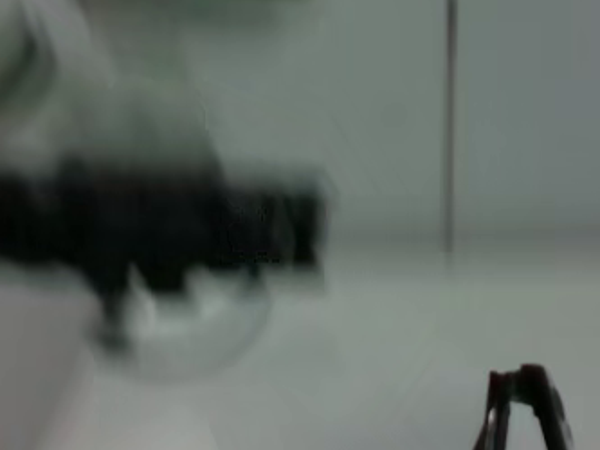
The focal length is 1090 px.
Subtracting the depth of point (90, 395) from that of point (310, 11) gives 11 cm.
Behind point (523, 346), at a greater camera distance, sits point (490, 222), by 14 cm.
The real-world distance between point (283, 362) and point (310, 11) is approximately 23 cm.
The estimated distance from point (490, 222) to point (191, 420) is 28 cm.
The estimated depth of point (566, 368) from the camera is 57 cm.
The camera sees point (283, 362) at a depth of 58 cm.
